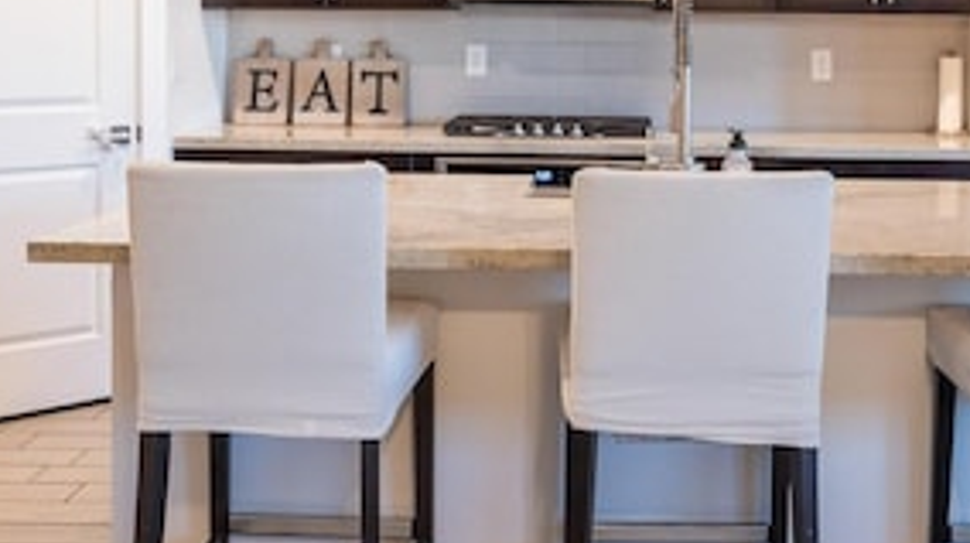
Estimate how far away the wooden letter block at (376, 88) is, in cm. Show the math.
Edges: (379, 39), (379, 126)
Physical size ~ 32.5 cm
Size in the image = 126 - 39 = 87 px
Focal length ~ 1280 px
Distance from the camera = focal length * physical size / size in the image = 1280 * 32.5 / 87 = 478.2 cm
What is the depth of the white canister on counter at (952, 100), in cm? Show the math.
Edges: (950, 52), (950, 137)
Physical size ~ 31.5 cm
Size in the image = 137 - 52 = 85 px
Distance from the camera = focal length * physical size / size in the image = 1280 * 31.5 / 85 = 474.4 cm
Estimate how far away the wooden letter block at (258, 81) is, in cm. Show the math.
Edges: (261, 37), (261, 126)
Physical size ~ 33.3 cm
Size in the image = 126 - 37 = 89 px
Distance from the camera = focal length * physical size / size in the image = 1280 * 33.3 / 89 = 478.9 cm
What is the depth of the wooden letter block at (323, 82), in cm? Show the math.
Edges: (321, 39), (321, 126)
Physical size ~ 32.8 cm
Size in the image = 126 - 39 = 87 px
Distance from the camera = focal length * physical size / size in the image = 1280 * 32.8 / 87 = 482.6 cm
